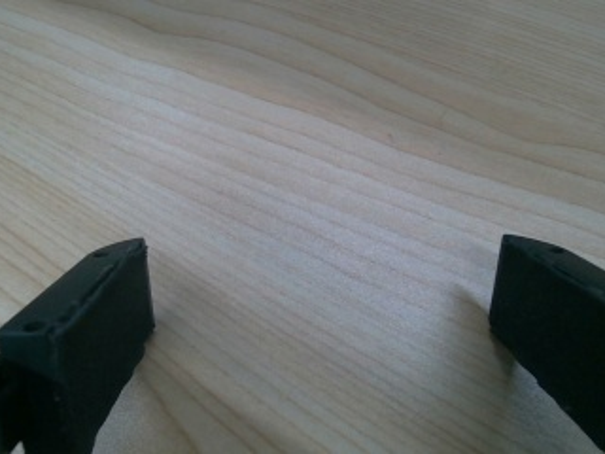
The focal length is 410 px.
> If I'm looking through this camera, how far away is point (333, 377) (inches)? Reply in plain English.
Point (333, 377) lies at roughly 3.7 in from the camera.
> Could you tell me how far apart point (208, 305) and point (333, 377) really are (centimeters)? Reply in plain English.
Measured in 3D, the distance from point (208, 305) to point (333, 377) is 3.4 cm.
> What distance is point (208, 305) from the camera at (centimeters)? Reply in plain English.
Point (208, 305) is at a depth of 10.1 cm.
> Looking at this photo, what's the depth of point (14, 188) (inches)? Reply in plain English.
Seen from the camera, point (14, 188) lies at a depth of 4.5 in.
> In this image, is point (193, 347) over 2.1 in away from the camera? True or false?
True
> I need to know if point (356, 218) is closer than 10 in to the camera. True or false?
True
